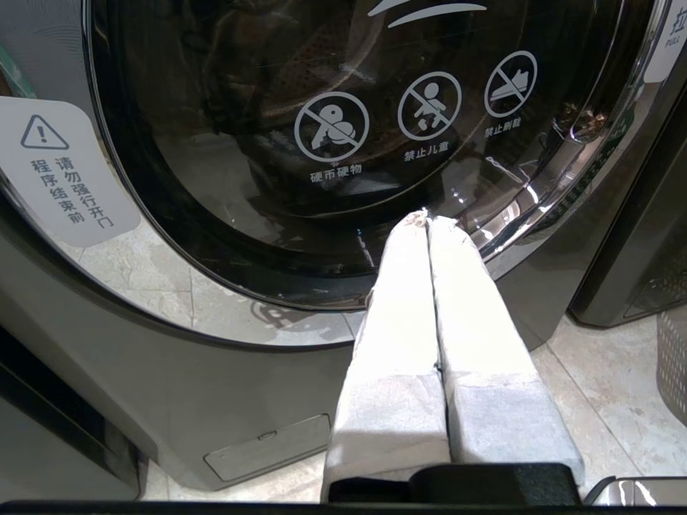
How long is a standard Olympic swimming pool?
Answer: An Olympic swimming pool is 50 metres long.
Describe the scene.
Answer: A gripper with two pale, wrapped fingers is in front of a grey front-loading laundry machine with a dark round door. The door has white warning symbols and Chinese text on it. The machine stands on a light tiled floor, with other dark grey objects on either side.
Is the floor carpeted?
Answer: No, the floor is light-coloured tile.
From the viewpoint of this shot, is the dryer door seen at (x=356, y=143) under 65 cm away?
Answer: Yes.
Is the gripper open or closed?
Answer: The gripper is closed, with its two fingers together.
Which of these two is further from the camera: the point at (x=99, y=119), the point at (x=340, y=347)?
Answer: The point at (x=340, y=347).
